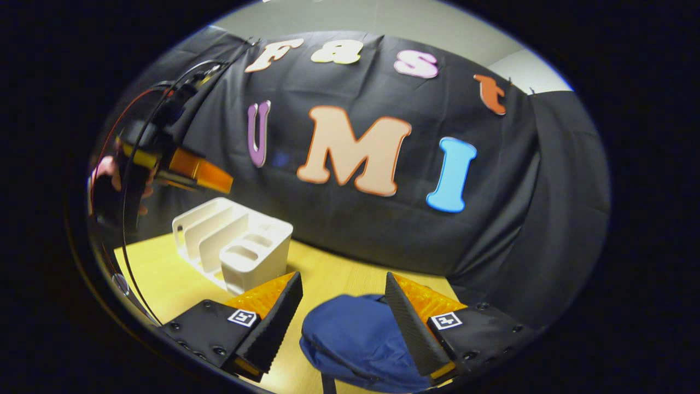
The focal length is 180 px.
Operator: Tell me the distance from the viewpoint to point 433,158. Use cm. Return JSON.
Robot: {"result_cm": 54.2}
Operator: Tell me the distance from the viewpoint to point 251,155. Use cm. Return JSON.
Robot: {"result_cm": 59.1}
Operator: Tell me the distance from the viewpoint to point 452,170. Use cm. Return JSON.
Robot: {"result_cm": 53.7}
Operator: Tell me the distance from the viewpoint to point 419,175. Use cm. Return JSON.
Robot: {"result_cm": 56.6}
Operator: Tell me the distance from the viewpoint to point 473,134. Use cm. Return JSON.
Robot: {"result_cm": 48.8}
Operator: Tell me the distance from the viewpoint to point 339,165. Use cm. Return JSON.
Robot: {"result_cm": 59.5}
